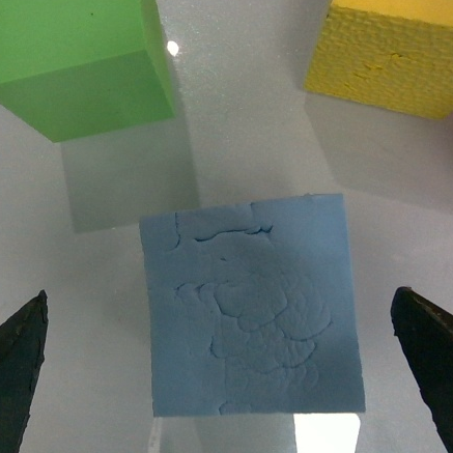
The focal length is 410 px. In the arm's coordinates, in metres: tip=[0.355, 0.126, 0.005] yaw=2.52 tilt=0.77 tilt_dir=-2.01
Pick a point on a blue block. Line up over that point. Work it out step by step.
Blue block: pixel (249, 281)
Where the gripper would land: (206, 302)
Offset right in the picture ≈ 0.012 m
Offset up in the picture ≈ 0.006 m
Picture right, in the arm's axes = (cos(yaw), sin(yaw)) = (cos(2.52), sin(2.52)) = (-0.813, 0.582)
Picture up, in the arm's axes = (-sin(yaw), cos(yaw)) = (-0.582, -0.813)
Move = offset right × picture right + offset up × picture up = 0.012 × (-0.813, 0.582) + 0.006 × (-0.582, -0.813) = (-0.013, 0.002) m
New position = tip + move = (0.355, 0.126) + (-0.013, 0.002) = (0.342, 0.128) m
Length of the move = √((-0.013)² + 0.002²) = 0.013 m
Lined up before moving (within 0.02 m)? 0.013 < 0.02, so yes
